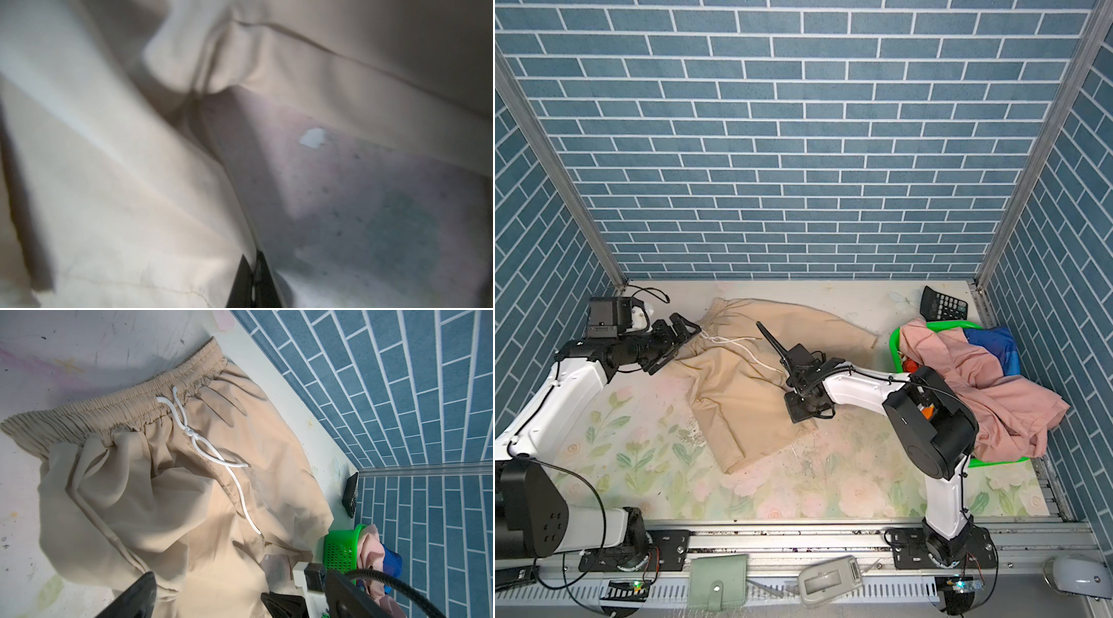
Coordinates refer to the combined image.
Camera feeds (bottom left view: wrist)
The range from the camera to the point at <193, 595> is 25.1 cm.
Looking through the camera, the point at <409, 560> is about 65.3 cm away.
Relative to the camera, the point at <137, 603> sits at a depth of 7.5 cm.
From the lens, the point at <397, 542> is about 69.0 cm away.
The picture puts the point at <121, 435> at a depth of 20.0 cm.
Between the point at <409, 560> and the point at <261, 560>, the distance is 67.3 cm.
